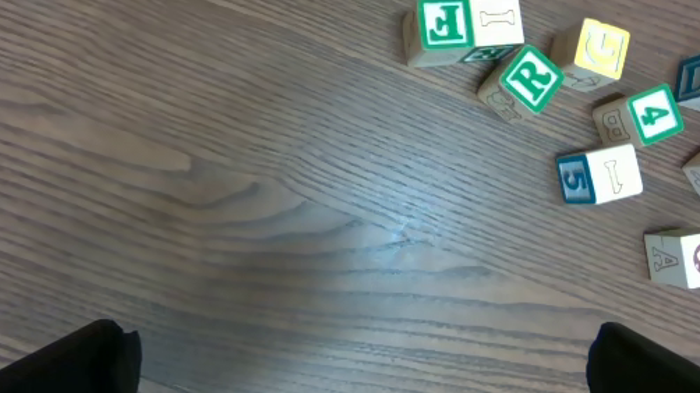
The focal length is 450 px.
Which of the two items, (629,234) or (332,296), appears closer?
(332,296)

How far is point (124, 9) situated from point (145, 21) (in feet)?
0.043

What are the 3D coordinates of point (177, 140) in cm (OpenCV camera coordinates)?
(-9.6, -3.2, 25.2)

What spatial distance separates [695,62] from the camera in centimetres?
28.6

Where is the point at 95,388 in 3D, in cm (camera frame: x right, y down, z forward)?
(-5.0, 3.7, 8.8)

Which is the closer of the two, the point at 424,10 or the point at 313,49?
the point at 424,10

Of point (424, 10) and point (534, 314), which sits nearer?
point (424, 10)

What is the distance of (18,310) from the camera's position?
23.7cm

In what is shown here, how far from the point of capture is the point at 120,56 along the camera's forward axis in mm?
249

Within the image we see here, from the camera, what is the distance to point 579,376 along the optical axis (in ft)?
0.922

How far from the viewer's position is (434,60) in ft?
0.858

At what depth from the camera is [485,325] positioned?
0.898ft

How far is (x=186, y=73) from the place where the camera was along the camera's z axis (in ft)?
0.833

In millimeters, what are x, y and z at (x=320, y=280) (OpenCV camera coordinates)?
(-17, 48, 260)

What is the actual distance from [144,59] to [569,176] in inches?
10.12

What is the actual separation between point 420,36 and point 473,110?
0.061 meters

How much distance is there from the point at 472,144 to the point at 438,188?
0.115 ft

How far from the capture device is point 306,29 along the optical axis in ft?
0.868

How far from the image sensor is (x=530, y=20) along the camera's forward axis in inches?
11.23

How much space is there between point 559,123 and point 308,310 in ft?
0.635

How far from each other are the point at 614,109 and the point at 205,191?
0.245m
